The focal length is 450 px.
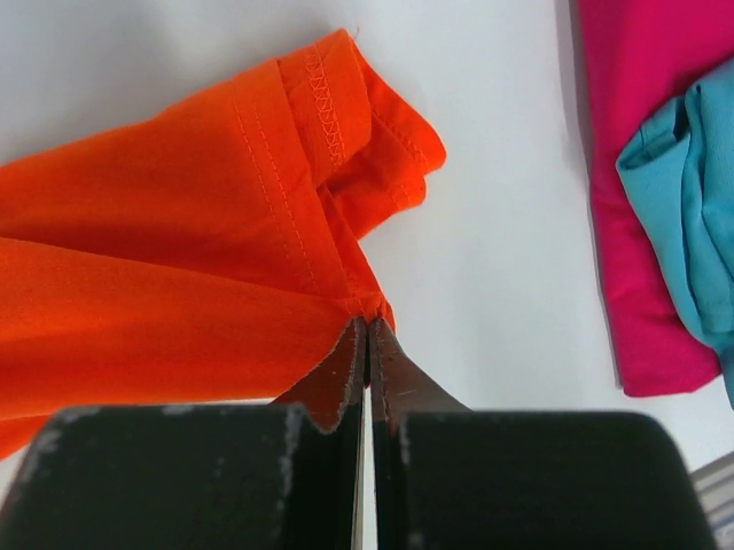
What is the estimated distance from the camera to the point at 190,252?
18.7cm

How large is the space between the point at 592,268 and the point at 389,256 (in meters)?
0.125

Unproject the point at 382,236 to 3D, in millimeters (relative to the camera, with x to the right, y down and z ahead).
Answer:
(5, -21, 224)

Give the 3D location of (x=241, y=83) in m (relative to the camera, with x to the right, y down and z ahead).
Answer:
(-0.051, -0.076, 0.174)

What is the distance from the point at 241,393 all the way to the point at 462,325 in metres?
0.130

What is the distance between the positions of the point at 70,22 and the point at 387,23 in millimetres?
122

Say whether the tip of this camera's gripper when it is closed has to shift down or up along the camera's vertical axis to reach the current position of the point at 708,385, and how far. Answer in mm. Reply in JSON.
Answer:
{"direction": "down", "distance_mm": 64}

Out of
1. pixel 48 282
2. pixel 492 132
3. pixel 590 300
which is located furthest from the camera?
pixel 590 300

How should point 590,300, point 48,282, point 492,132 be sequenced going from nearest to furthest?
1. point 48,282
2. point 492,132
3. point 590,300

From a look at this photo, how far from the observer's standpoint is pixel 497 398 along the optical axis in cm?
27.7

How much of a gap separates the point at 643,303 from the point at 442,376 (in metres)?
0.124

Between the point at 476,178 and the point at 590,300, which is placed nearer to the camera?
the point at 476,178

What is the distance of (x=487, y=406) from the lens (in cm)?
27.7

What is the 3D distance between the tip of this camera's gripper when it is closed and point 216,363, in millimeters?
67

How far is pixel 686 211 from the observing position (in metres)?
0.224

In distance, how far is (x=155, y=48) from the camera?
17.4 centimetres

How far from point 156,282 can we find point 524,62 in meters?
0.192

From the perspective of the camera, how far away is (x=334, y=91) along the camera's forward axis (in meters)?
0.180

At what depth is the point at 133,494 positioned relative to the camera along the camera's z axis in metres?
0.031

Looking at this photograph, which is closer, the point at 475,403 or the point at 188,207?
the point at 188,207

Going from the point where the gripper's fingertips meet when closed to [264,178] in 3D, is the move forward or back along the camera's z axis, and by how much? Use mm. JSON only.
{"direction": "forward", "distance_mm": 31}

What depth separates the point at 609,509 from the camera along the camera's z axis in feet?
0.099

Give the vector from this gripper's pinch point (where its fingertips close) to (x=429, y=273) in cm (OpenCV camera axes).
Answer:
(3.1, -1.9, 8.8)

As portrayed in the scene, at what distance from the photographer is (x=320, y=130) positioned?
0.183 m

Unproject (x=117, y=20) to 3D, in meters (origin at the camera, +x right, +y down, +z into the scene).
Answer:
(-0.096, -0.098, 0.168)

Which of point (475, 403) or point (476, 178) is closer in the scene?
point (476, 178)

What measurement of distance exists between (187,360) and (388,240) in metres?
0.108
